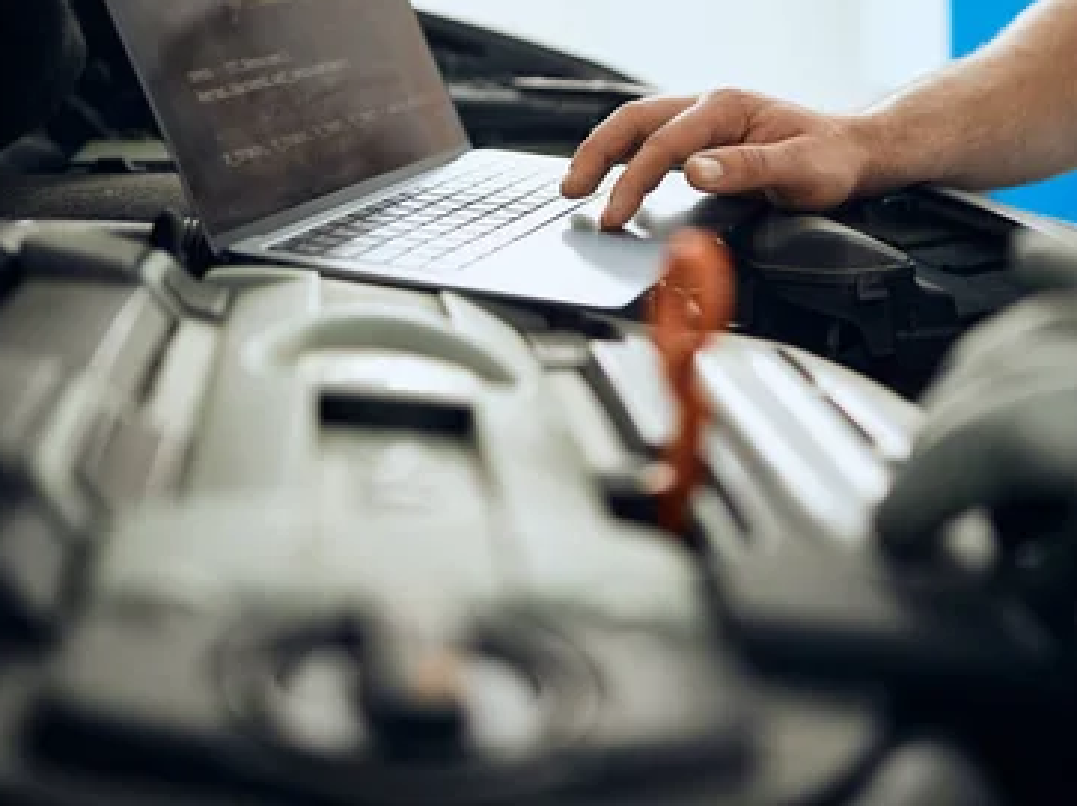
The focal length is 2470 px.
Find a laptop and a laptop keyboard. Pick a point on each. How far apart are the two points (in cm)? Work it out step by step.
Laptop: pixel (331, 96), depth ≈ 118.7 cm
Laptop keyboard: pixel (444, 218), depth ≈ 112.7 cm
Difference in the image plane ≈ 8.3 cm
Depth difference = 118.7 − 112.7 = 6.0 cm
Straight-line distance = √(difference in the image plane² + depth difference²) = √(8.3² + 6.0²) = 10.2 cm
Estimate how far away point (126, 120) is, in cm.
133.2
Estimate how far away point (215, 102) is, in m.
1.09
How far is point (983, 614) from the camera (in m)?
0.74
